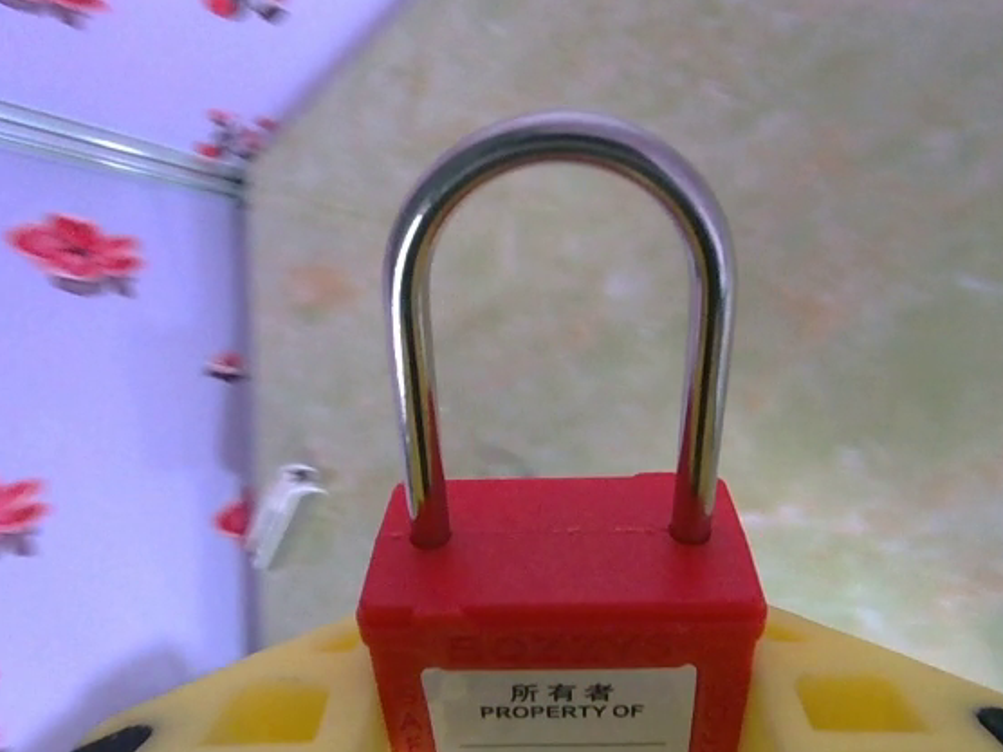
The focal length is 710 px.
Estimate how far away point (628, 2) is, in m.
0.420
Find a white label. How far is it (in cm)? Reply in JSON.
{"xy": [516, 733], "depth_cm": 7.4}
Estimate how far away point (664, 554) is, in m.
0.074
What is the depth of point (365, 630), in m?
0.069
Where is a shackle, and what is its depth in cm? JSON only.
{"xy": [592, 139], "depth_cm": 6.1}
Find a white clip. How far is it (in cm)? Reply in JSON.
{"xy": [296, 482], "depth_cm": 60.8}
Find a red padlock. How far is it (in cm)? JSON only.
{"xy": [561, 642], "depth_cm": 6.8}
